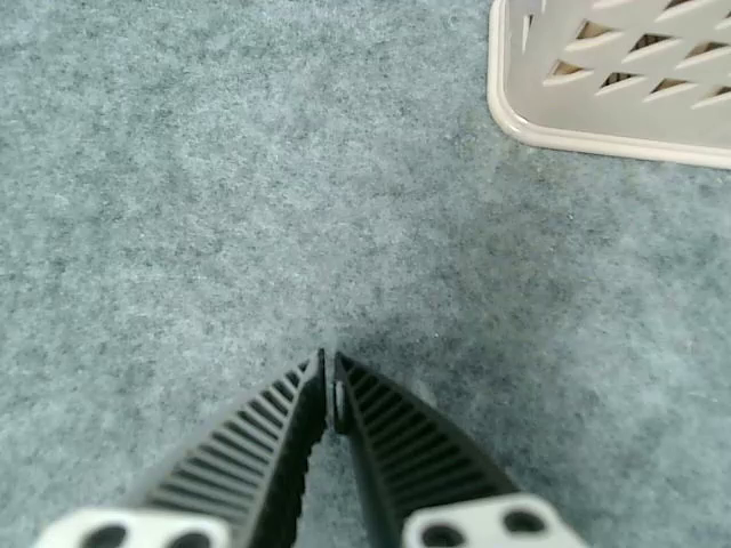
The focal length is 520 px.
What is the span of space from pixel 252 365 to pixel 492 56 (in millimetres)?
126

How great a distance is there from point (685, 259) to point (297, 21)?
14.9cm

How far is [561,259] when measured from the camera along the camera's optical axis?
0.545ft

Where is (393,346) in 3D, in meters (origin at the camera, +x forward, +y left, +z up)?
(0.157, -0.012, -0.024)

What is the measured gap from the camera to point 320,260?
0.16 m

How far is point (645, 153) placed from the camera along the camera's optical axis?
6.82 inches

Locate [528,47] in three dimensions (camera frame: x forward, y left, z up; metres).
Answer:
(0.157, -0.052, 0.066)

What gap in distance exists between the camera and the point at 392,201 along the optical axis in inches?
6.51

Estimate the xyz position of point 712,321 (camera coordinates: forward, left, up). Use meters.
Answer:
(0.165, -0.113, -0.017)

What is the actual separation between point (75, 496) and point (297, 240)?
0.09 meters

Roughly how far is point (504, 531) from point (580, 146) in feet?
0.46

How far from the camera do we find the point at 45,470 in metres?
0.14

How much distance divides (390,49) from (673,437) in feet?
0.50

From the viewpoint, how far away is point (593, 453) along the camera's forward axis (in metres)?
0.16

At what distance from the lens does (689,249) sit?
169 millimetres

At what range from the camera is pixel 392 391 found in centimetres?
10.9

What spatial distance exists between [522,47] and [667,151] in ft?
0.20

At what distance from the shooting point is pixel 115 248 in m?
0.15
